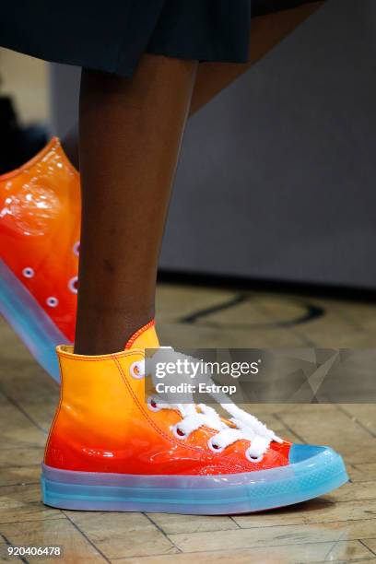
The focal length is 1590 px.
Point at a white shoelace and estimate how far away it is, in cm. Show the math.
Position in the image: (217, 424)
Opposite edges: (131, 372), (280, 442)
Apparent span = √((280 − 131)² + (442 − 372)²) = 165 px
Actual span ≈ 15.5 cm
Distance = focal length × actual span ÷ apparent span = 1590 × 15.5 ÷ 165 = 149.4 cm
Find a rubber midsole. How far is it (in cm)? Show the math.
Position in the image: (193, 487)
Opposite edges: (44, 496), (346, 479)
Apparent span = √((346 − 44)² + (496 − 479)²) = 302 px
Actual span ≈ 27.8 cm
Distance = focal length × actual span ÷ apparent span = 1590 × 27.8 ÷ 302 = 146.4 cm
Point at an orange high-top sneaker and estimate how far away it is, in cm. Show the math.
Position in the image: (166, 447)
Opposite edges: (55, 422), (343, 483)
Apparent span = √((343 − 55)² + (483 − 422)²) = 294 px
Actual span ≈ 27.2 cm
Distance = focal length × actual span ÷ apparent span = 1590 × 27.2 ÷ 294 = 147.1 cm
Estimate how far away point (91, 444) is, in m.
1.473
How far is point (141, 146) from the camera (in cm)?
143.1
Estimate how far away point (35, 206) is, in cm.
172.5
